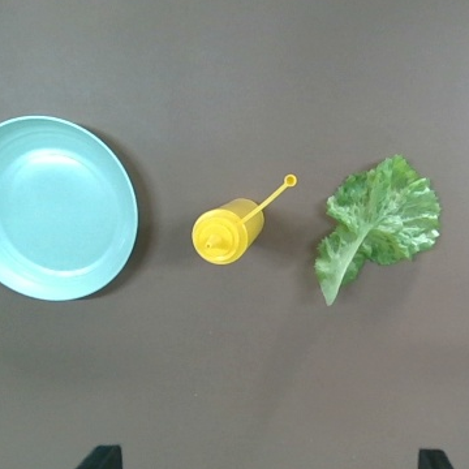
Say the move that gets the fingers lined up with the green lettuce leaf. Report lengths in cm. Right 9.8cm; up 8.8cm
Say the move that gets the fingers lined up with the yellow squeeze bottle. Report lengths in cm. Left 5.5cm; up 6.9cm
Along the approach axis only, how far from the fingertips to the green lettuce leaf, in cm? Approx. 39.6cm
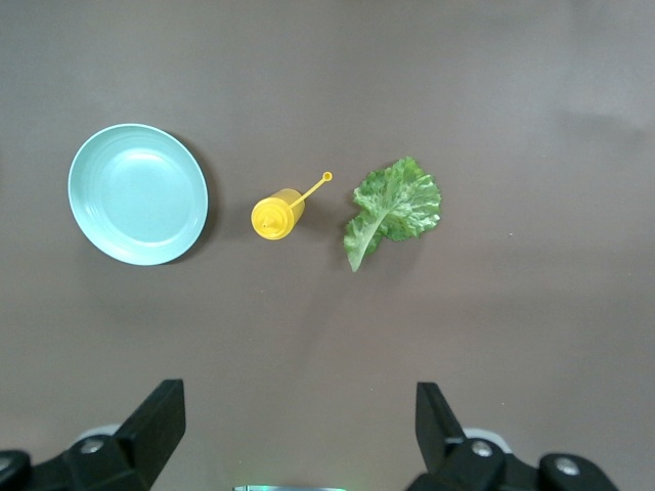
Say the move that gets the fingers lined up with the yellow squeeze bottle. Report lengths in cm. Left 4.4cm; up 6.3cm
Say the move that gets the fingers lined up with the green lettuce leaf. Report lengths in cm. Right 11.2cm; up 8.4cm
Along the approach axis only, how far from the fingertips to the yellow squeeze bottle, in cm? Approx. 27.4cm
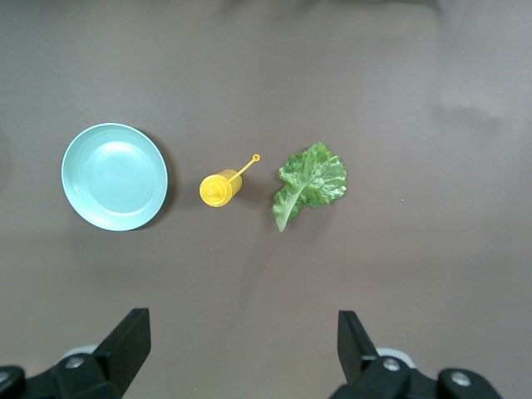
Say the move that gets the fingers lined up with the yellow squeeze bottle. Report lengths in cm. Left 5.6cm; up 4.4cm
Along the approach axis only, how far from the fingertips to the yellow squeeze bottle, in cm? Approx. 30.3cm
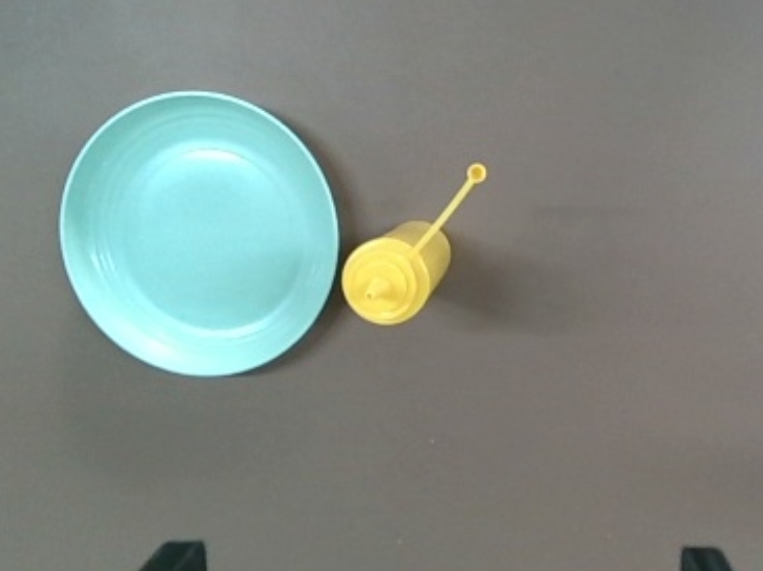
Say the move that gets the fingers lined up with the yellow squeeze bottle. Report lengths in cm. Left 4.4cm; up 2.8cm
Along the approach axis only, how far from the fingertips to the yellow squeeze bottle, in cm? Approx. 27.0cm
